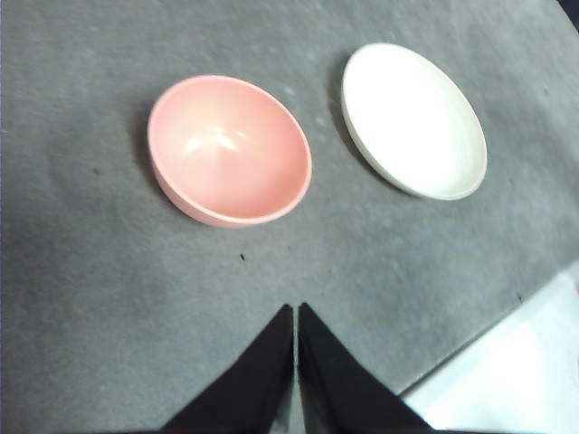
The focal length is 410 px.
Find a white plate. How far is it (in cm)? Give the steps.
Pixel: (412, 124)
Endpoints: (349, 60), (476, 187)
Size in the image = sqrt((476 - 349)^2 + (187 - 60)^2) = 180 px
Actual size ≈ 19.8 cm
Depth = focal length * actual size / size in the image = 410 * 19.8 / 180 = 45.1 cm
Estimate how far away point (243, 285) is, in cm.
31.7
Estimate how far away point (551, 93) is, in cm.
69.9
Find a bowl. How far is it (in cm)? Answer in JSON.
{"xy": [230, 149], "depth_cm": 34.9}
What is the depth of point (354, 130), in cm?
40.8
